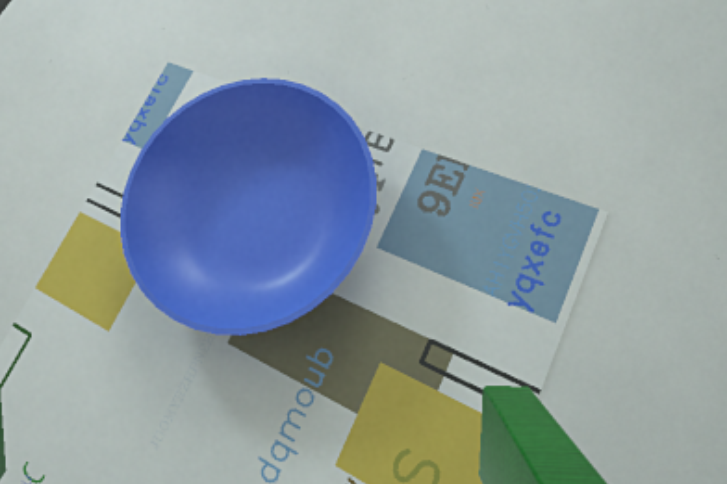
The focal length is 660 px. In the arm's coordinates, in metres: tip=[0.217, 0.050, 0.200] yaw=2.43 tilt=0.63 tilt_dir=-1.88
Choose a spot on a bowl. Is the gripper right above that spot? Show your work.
Bowl: at (247, 206)
Where the gripper would land if it went straight down: (379, 442)
Offset right in the image ≈ -0.064 m
Offset up in the image ≈ 0.116 m
Image right, in the arm's axes = (cos(yaw), sin(yaw)) = (cos(2.43), sin(2.43)) = (-0.757, 0.653)
Image up, in the arm's axes = (-sin(yaw), cos(yaw)) = (-0.653, -0.757)
Move = offset right * image right + offset up * image up = -0.064 * (-0.757, 0.653) + 0.116 * (-0.653, -0.757) = (-0.027, -0.130) m
Target = tip + move = (0.217, 0.050) + (-0.027, -0.130) = (0.190, -0.080) m
Length of the move = sqrt((-0.027)^2 + (-0.130)^2) = 0.133 m
Lined up (within 0.02 m)? 0.133 >= 0.02, so no
